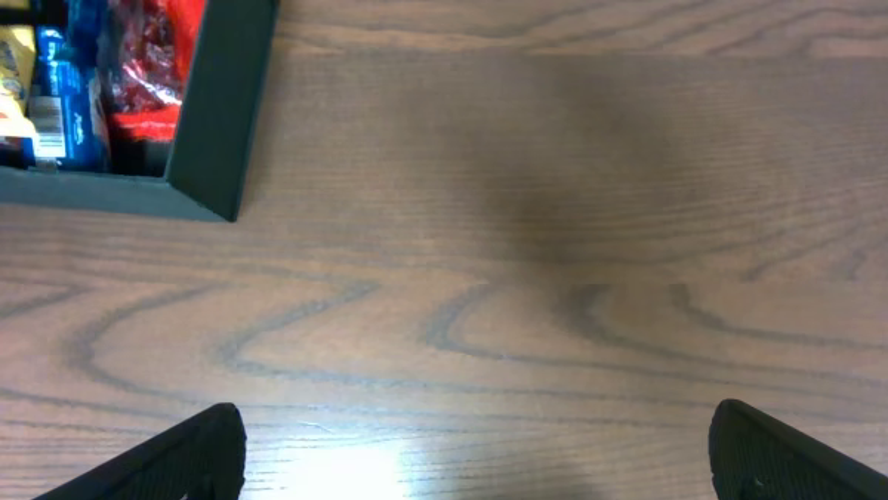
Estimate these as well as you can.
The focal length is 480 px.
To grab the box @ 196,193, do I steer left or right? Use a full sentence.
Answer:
To line up with the box @ 196,193, the gripper must shift left.
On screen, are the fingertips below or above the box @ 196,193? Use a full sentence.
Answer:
The fingertips appear below the box @ 196,193 in the image.
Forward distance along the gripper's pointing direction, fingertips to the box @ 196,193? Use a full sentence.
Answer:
Ignoring sideways offset, the box @ 196,193 is ahead of the fingertips along the gripper's axis by 20.2 cm.
